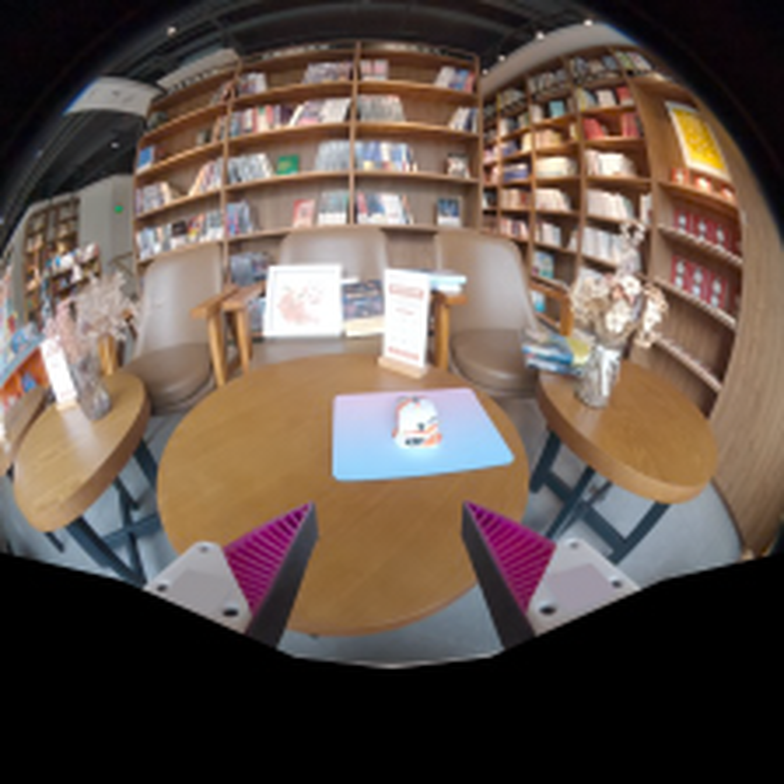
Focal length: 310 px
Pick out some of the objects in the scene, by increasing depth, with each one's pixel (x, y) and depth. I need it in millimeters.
1. round wooden side table: [390, 554]; 300 mm
2. pink blue mouse pad: [362, 446]; 448 mm
3. glass vase: [600, 372]; 517 mm
4. white sign with wooden base: [407, 295]; 575 mm
5. brown leather chair: [180, 341]; 1038 mm
6. white framed picture: [299, 299]; 1059 mm
7. book: [362, 302]; 1086 mm
8. brown leather chair: [484, 341]; 1091 mm
9. brown leather chair: [362, 253]; 1115 mm
10. book: [288, 166]; 1578 mm
11. book: [456, 162]; 1624 mm
12. book: [302, 208]; 1805 mm
13. book: [449, 208]; 1842 mm

